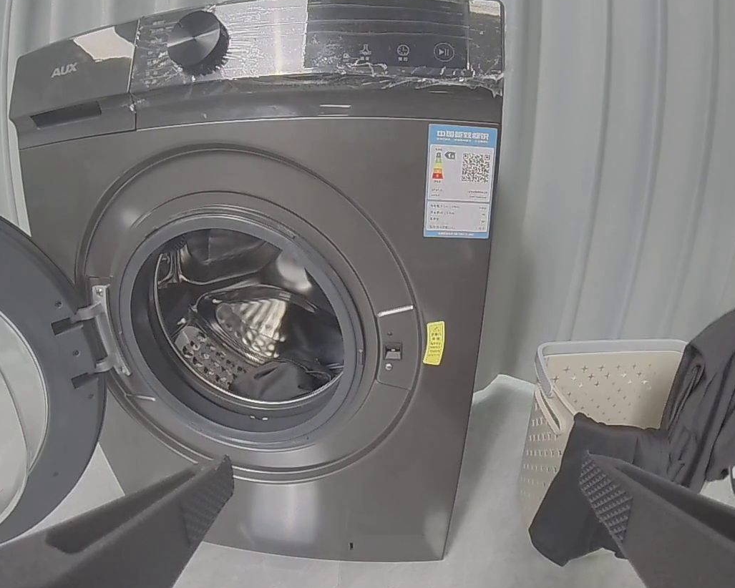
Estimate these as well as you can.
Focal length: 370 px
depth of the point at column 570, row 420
0.484 metres
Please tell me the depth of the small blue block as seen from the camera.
small blue block not found
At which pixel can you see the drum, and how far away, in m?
column 286, row 378, 0.634 metres
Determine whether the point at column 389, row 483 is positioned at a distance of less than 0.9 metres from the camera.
yes
